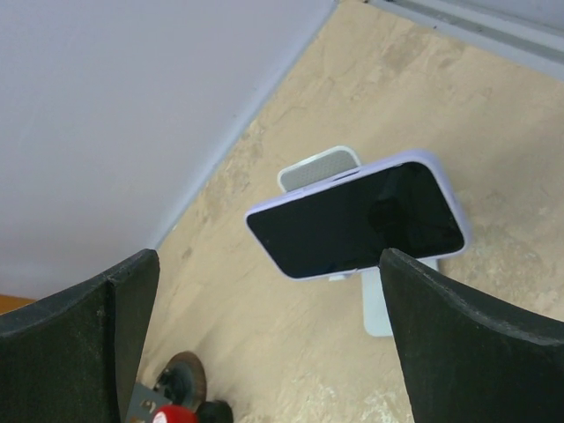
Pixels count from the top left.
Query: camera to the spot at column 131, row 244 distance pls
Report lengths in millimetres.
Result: Approx. 624 mm
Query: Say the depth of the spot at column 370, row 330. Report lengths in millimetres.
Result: Approx. 316 mm
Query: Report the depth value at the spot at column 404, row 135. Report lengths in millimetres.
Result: Approx. 364 mm
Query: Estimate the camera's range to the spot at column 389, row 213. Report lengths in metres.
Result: Approx. 0.238 m
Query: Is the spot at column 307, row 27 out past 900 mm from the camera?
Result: No
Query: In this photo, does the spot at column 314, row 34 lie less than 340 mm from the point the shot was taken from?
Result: No
